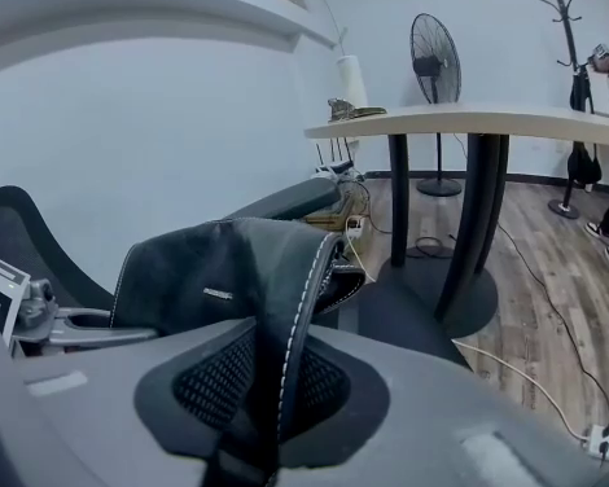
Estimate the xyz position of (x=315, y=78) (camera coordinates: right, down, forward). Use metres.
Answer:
(0.138, -1.283, 1.249)

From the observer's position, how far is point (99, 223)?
0.411m

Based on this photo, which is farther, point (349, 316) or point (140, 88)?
point (140, 88)

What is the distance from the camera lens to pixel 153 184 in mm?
549

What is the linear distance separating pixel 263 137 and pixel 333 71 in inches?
45.78

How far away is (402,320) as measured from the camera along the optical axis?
275mm

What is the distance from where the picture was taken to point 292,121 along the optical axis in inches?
45.61

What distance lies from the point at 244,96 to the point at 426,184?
65.25 inches

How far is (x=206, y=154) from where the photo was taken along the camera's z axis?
27.92 inches

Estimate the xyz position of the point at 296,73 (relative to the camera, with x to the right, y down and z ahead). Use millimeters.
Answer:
(-11, -1211, 1113)

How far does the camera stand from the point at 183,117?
0.583m

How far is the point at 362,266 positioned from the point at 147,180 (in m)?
1.043

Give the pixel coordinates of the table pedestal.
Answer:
(476, 224)

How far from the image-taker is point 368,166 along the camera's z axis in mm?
1969

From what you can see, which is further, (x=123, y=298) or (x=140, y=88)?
(x=140, y=88)

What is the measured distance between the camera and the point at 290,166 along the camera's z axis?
121.5cm

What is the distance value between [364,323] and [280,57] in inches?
59.79

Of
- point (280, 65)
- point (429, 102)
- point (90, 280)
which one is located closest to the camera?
point (90, 280)
